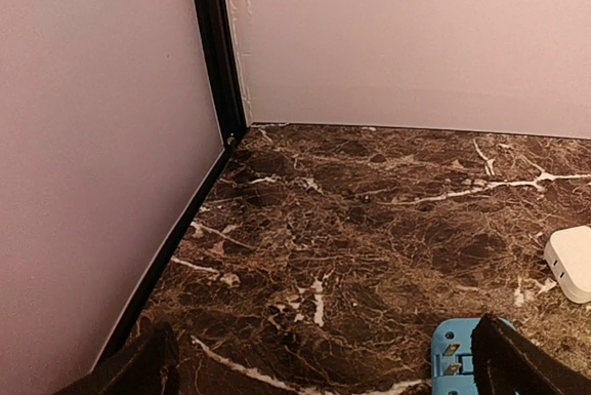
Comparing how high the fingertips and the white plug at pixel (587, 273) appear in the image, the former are lower.
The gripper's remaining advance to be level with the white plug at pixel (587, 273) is 87 mm.
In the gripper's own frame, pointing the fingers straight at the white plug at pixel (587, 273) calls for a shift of 202 mm right and 76 mm down.
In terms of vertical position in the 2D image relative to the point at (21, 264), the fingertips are further down.
